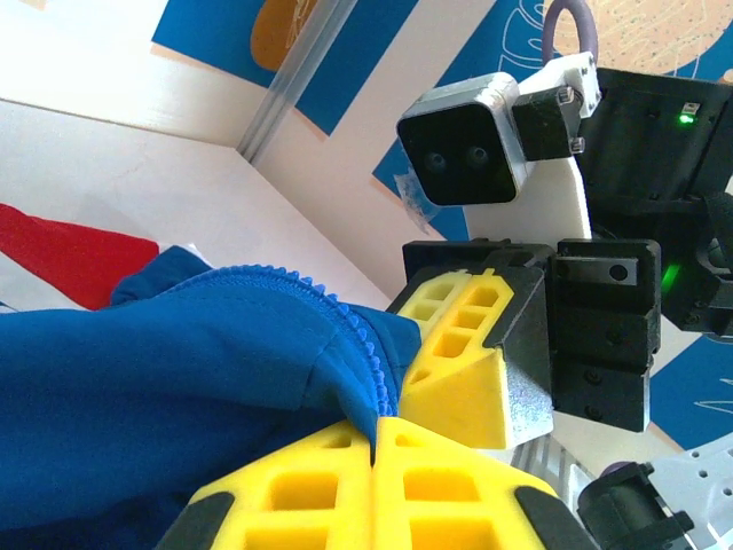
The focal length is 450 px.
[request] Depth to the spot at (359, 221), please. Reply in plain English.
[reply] The estimated depth of the spot at (359, 221) from the camera is 0.816 meters.
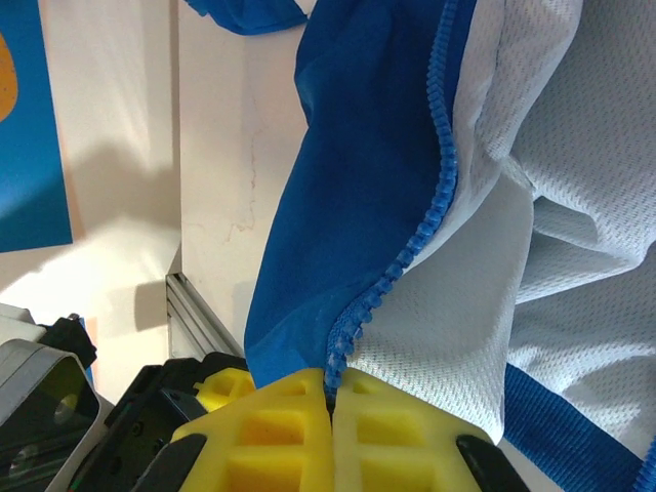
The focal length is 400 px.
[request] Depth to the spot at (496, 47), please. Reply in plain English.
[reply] The estimated depth of the spot at (496, 47) from the camera is 0.110 meters.
